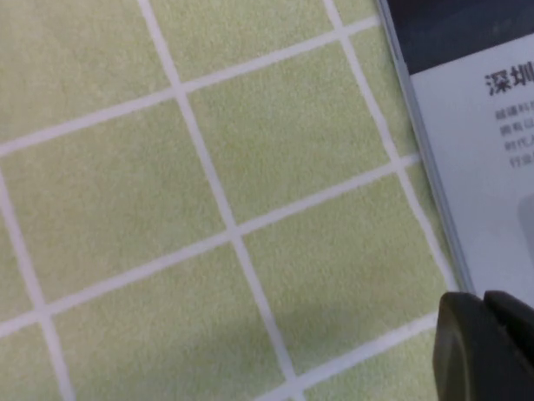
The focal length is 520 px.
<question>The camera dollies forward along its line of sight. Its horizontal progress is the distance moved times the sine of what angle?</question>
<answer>12°</answer>
